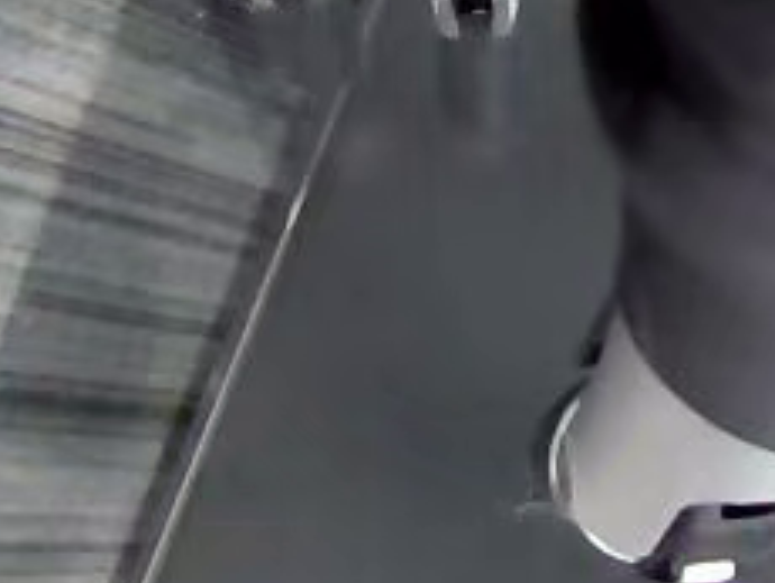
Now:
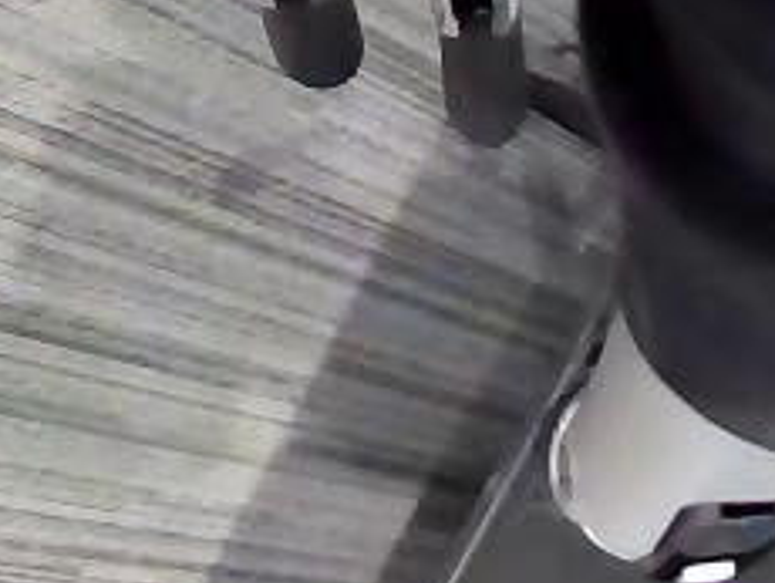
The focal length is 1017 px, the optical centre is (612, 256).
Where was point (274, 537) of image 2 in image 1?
out of view
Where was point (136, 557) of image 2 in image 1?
out of view
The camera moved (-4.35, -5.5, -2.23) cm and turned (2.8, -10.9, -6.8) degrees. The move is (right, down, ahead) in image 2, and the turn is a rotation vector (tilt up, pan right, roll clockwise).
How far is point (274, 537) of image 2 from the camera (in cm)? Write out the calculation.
Match in image 1: out of view, so can't triangulate
Estimated depth ≈ 77.4 cm
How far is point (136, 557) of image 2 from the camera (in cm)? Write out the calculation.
Match in image 1: out of view, so can't triangulate
Estimated depth ≈ 71.7 cm
